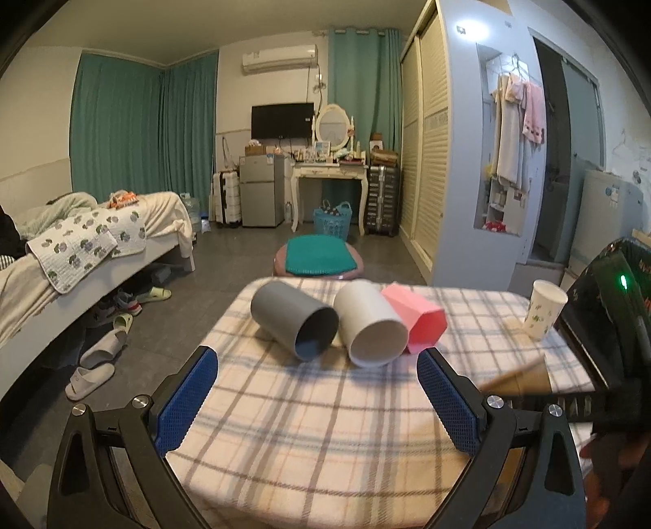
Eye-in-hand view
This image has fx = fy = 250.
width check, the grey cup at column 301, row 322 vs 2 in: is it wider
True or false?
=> True
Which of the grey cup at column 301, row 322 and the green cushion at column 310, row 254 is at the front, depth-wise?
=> The grey cup
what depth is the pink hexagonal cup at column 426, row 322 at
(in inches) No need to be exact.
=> 11 in
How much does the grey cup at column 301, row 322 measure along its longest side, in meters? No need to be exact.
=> 0.11 m
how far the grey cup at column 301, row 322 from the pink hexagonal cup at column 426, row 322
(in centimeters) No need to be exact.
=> 15 cm
